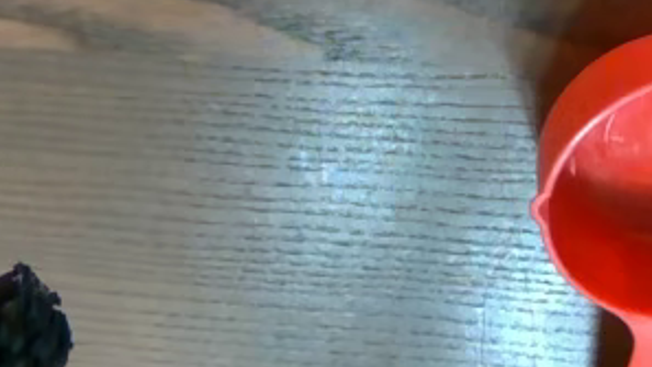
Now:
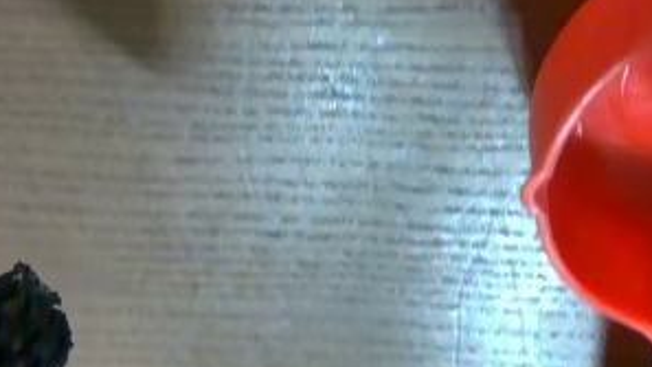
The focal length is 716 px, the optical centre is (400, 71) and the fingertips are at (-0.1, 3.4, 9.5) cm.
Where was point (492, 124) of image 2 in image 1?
[511, 162]
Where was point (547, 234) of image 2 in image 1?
[550, 243]
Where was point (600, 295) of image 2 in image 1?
[586, 287]
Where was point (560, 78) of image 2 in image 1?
[557, 129]
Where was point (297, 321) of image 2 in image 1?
[359, 314]
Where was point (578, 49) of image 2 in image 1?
[569, 110]
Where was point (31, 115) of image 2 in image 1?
[172, 148]
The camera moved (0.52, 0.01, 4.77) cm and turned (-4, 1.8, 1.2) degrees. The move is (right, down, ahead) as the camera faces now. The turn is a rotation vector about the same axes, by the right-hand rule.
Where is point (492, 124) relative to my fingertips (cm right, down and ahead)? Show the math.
Match in image 1: (511, 162)
Lens distortion: small, but the shift is too small to rely on once the turn is undone
Depth ≈ 12.9 cm
Right of the camera = (x − centre x) × depth ÷ focal length = (492 − 400) × 12.9 ÷ 716 = 1.7 cm
Down from the camera = (y − centre y) × depth ÷ focal length = (124 − 71) × 12.9 ÷ 716 = 1.0 cm
Offset = (right, down, depth) − fingertips = (1.7, 1.0, 12.9) − (-0.1, 3.4, 9.5) = (1.8, -2.4, 3.4) cm
Is that point where the fingertips would close? no
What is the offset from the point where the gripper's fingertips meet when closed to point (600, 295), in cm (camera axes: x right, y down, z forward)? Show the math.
Match in image 1: (586, 287)
Lens distortion: small
Without the rotation = (586, 287) rotated by (4, -1.8, -1.2) degrees = (563, 229)
Shift in y = 229 − 295 = -66 px
Pixels from centre = 229 − 71 = 158 px
Depth = (focal length × move down − pixels from centre × move ahead) ÷ shift = (716 × 0.01 − 158 × 4.77) ÷ (-66) = (7.16 − 753.66) ÷ (-66) = -746.5 ÷ (-66) = 11.3 cm
Right of the camera = (x − centre x) × depth ÷ focal length = (600 − 400) × 11.3 ÷ 716 = 3.2 cm
Down from the camera = (y − centre y) × depth ÷ focal length = (295 − 71) × 11.3 ÷ 716 = 3.5 cm
Offset = (right, down, depth) − fingertips = (3.2, 3.5, 11.3) − (-0.1, 3.4, 9.5) = (3.3, 0.1, 1.8) cm
Is that point where the fingertips would close? no
